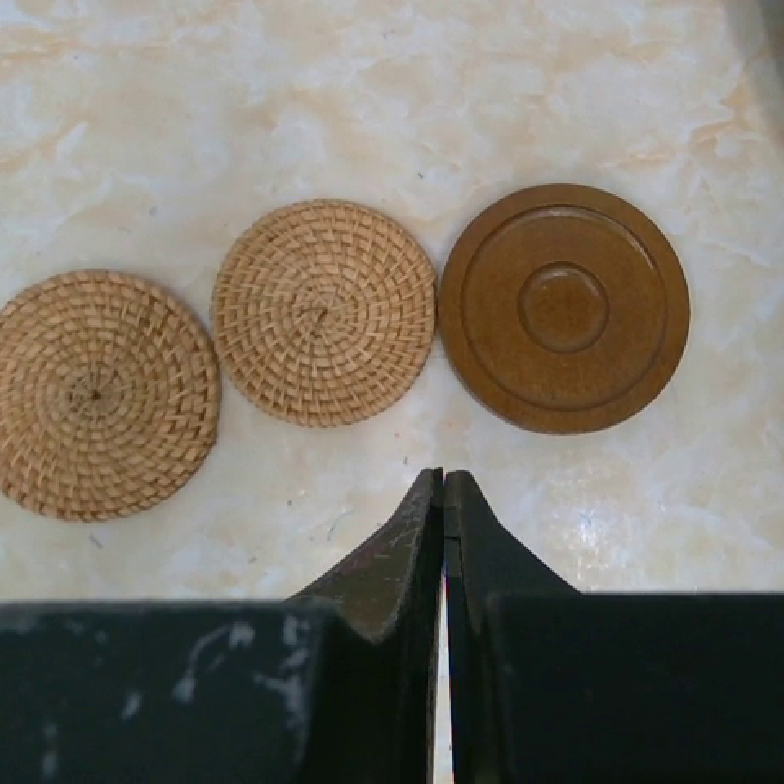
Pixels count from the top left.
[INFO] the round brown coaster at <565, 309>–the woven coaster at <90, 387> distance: 21 centimetres
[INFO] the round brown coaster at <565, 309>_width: 11 centimetres
